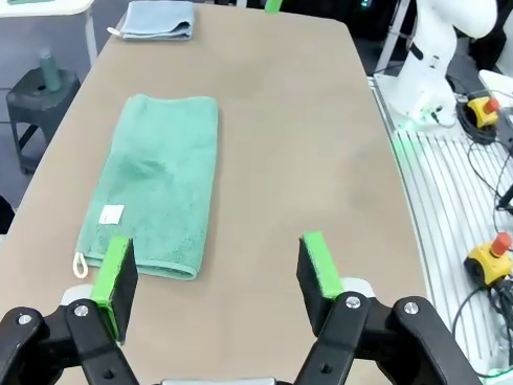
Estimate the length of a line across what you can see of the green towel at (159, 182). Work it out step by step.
Real size ≈ 16.9 cm
Edges: (101, 173), (211, 191)
Size in the image = √((211 − 101)² + (191 − 173)²) = 111 px
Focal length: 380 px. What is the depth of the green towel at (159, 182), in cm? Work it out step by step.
Depth = focal length × real size ÷ size in the image = 380 × 16.9 ÷ 111 = 57.9 cm
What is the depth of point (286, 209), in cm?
54.4
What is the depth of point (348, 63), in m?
0.84
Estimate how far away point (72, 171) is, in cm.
56.6
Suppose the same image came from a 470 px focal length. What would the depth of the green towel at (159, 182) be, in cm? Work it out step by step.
Depth = focal length × real size ÷ size in the image = 470 × 16.9 ÷ 111 = 71.6 cm
